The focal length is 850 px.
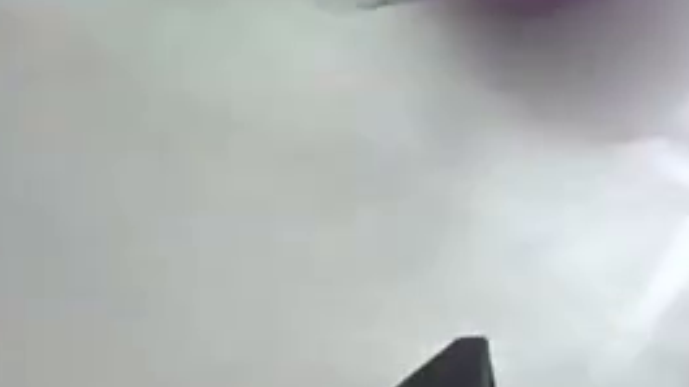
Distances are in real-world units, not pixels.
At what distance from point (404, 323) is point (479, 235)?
52 mm

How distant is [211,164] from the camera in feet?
1.466

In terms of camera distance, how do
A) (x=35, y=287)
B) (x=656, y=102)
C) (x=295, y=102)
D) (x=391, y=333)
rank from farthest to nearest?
(x=35, y=287)
(x=295, y=102)
(x=391, y=333)
(x=656, y=102)

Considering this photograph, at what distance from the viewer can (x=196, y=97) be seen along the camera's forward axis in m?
0.460

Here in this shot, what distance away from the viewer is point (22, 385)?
48.1cm

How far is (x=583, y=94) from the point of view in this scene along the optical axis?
35.6 centimetres

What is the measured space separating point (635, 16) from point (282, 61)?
177mm

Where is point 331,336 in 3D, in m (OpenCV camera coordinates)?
(-0.004, 0.066, 0.396)

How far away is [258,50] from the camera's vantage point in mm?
446

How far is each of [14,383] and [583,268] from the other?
31.1 cm

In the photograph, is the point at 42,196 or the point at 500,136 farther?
the point at 42,196

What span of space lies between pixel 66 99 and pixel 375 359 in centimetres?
23.7

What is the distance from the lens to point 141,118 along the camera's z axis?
0.475 m

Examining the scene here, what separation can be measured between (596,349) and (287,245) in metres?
0.158

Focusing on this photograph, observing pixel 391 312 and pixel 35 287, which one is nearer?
pixel 391 312

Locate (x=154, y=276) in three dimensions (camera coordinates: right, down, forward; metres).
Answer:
(-0.092, 0.042, 0.452)

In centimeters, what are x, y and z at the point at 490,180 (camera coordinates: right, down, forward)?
(6.5, -0.6, 37.1)

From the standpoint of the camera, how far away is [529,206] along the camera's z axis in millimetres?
359

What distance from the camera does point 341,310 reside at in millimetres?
396

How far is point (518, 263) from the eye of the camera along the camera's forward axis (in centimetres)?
35.7

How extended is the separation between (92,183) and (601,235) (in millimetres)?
277

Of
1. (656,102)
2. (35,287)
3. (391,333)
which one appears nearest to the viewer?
(656,102)
